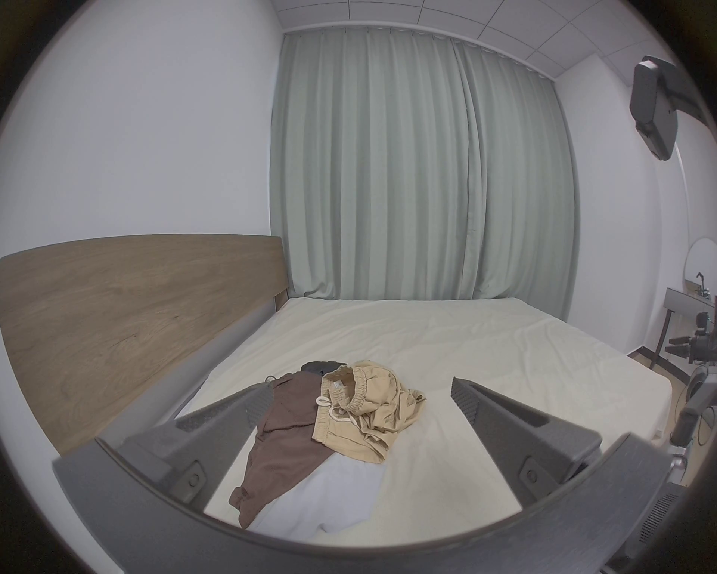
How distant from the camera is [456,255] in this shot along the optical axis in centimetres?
142.0

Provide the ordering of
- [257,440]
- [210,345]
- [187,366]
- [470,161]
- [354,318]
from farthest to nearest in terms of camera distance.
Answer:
[470,161], [354,318], [210,345], [187,366], [257,440]

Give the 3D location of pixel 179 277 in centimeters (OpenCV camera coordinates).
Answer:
(-56.5, -3.3, 47.5)

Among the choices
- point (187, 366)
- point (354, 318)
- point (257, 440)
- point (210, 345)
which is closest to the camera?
point (257, 440)

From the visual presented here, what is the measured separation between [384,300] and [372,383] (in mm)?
1031

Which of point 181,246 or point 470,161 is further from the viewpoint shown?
point 470,161

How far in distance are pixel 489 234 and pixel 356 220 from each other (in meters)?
1.068

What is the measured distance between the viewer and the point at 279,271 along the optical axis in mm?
1279

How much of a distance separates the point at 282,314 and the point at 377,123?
148.9 cm

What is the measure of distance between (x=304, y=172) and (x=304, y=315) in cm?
99.4

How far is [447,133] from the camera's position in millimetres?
1149

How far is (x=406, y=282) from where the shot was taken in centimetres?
146.1

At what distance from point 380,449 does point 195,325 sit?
66.6 cm

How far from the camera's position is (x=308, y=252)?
4.521 feet

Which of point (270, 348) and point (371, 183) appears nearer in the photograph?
point (270, 348)

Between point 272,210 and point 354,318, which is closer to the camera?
point 354,318

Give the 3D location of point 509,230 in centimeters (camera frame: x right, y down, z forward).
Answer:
(123.7, -46.8, 129.2)

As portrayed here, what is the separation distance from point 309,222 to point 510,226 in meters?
1.597

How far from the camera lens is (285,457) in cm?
28.1

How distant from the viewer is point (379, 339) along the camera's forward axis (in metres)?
0.855

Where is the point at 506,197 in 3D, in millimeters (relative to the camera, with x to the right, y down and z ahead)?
(1200, -727, 1238)

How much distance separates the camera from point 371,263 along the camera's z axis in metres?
1.417

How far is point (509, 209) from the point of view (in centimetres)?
125.6
